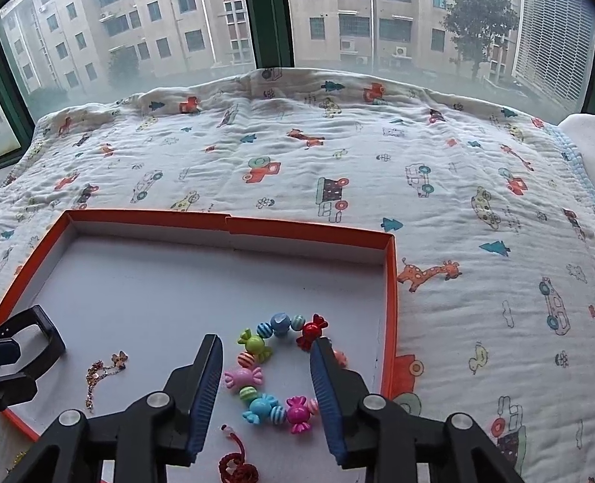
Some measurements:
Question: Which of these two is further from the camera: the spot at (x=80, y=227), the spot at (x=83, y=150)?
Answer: spot at (x=83, y=150)

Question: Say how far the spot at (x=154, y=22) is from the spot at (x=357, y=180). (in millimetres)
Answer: 416

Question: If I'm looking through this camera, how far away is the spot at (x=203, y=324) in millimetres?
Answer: 181

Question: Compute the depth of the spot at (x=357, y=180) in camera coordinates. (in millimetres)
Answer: 277

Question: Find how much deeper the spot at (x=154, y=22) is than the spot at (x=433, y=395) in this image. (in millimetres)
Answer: 207

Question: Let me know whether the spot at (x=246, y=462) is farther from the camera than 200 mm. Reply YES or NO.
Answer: NO

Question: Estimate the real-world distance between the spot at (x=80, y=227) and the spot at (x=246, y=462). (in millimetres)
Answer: 263

